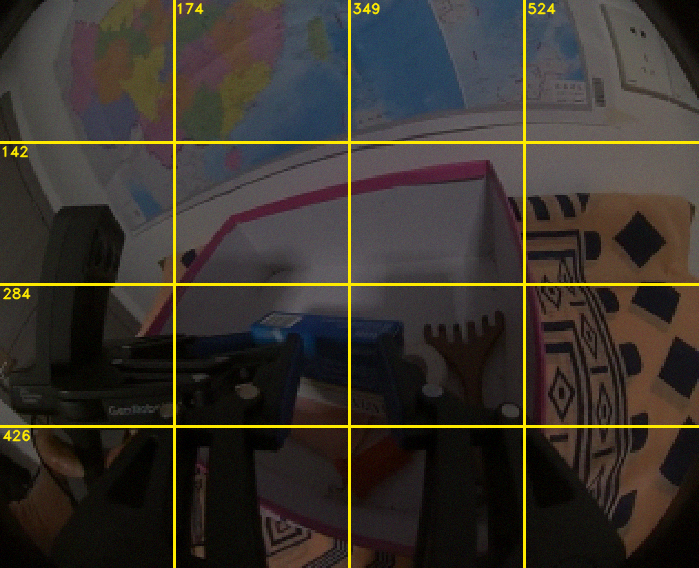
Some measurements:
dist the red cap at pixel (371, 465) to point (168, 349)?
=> 0.16 metres.
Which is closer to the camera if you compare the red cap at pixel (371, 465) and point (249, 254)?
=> The red cap at pixel (371, 465).
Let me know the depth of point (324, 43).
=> 0.17 metres.
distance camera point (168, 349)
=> 0.16 metres.
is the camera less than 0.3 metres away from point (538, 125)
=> Yes.
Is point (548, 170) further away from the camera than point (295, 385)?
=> Yes.
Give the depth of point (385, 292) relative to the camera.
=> 0.27 metres.
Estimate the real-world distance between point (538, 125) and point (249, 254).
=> 0.35 metres.
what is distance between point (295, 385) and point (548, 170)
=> 0.27 metres.
